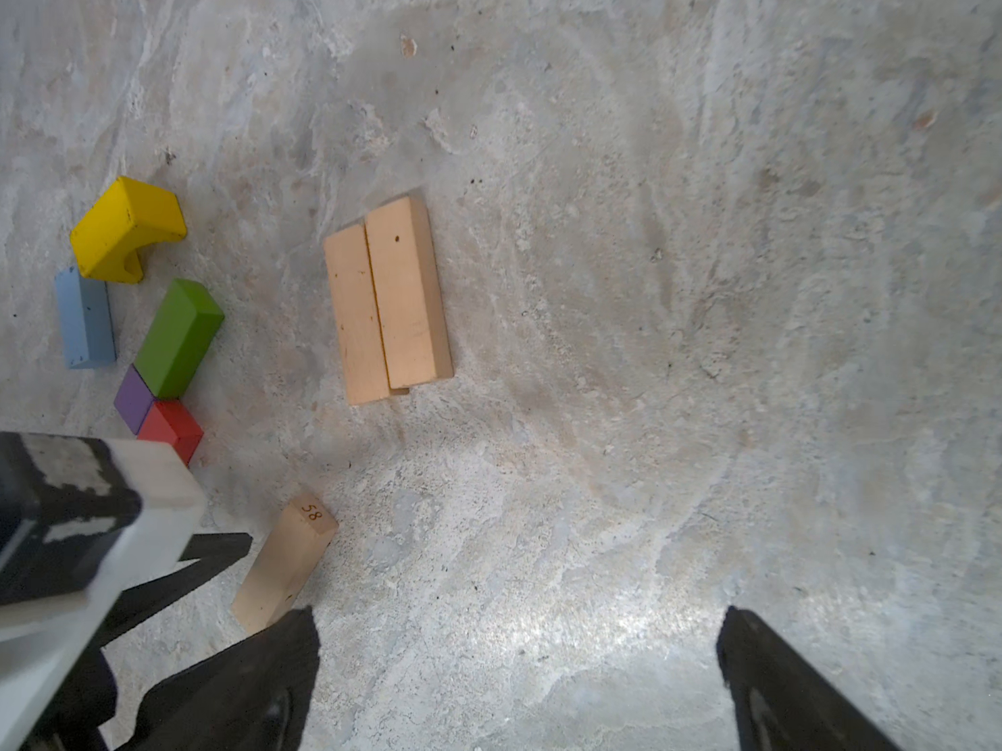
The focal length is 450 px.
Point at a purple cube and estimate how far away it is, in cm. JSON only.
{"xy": [136, 400], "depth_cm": 27.1}
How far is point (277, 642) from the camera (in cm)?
8.2
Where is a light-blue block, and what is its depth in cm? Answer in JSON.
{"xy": [82, 293], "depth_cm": 29.2}
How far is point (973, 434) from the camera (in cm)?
13.7
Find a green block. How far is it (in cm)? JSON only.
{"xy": [190, 316], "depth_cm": 25.0}
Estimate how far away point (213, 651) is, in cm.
27.3
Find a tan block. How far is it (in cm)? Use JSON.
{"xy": [298, 541], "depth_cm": 22.5}
